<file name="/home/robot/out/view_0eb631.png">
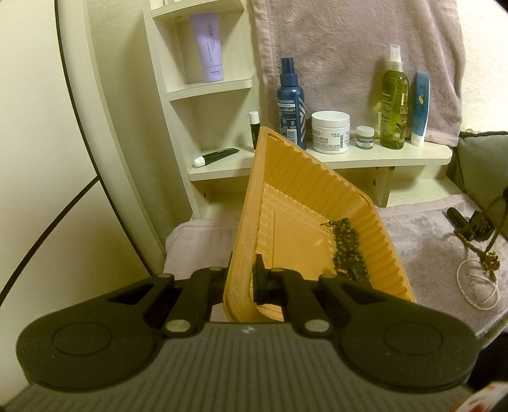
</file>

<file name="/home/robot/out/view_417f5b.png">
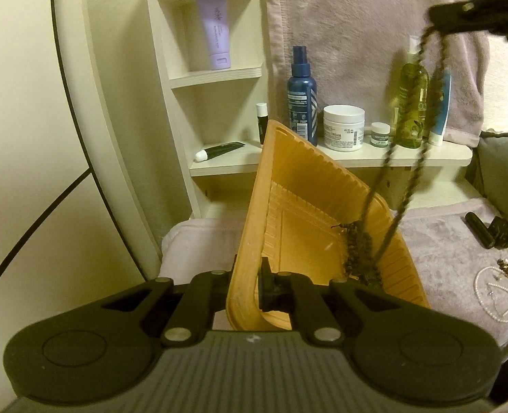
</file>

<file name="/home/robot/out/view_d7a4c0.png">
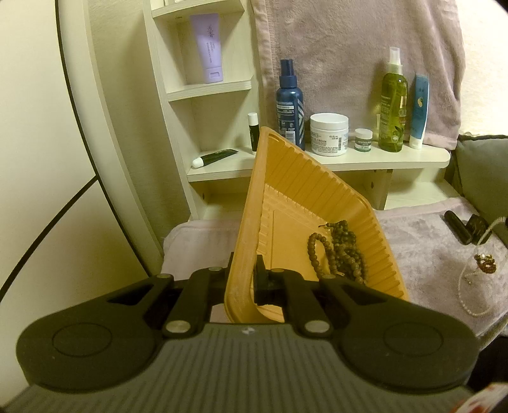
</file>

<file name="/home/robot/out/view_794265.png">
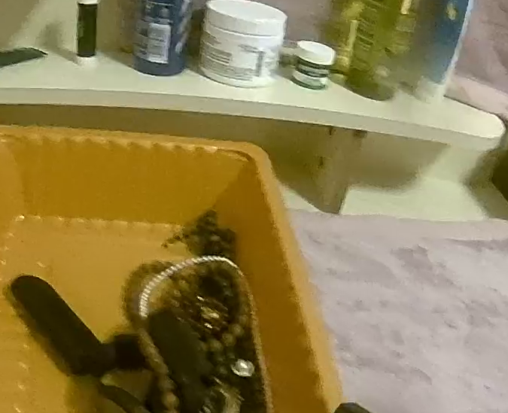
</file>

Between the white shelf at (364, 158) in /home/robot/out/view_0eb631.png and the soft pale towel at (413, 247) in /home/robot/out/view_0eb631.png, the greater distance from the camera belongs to the white shelf.
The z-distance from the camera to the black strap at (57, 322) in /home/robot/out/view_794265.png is 30.0 centimeters.
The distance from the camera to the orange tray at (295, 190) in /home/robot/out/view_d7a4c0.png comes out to 33.0 centimeters.
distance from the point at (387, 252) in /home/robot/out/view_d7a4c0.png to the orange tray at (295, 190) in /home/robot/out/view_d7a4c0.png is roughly 15.4 centimeters
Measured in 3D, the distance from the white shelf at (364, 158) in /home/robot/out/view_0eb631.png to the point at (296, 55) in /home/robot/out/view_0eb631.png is 19.3 centimeters.
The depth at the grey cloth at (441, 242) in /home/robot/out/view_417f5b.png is 30.0 centimeters.
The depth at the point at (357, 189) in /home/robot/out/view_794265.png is 53.7 centimeters.
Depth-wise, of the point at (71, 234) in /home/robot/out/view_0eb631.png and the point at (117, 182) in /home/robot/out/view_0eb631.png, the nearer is the point at (71, 234) in /home/robot/out/view_0eb631.png.
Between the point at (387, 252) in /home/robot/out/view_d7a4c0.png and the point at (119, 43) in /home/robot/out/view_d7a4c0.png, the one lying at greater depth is the point at (119, 43) in /home/robot/out/view_d7a4c0.png.
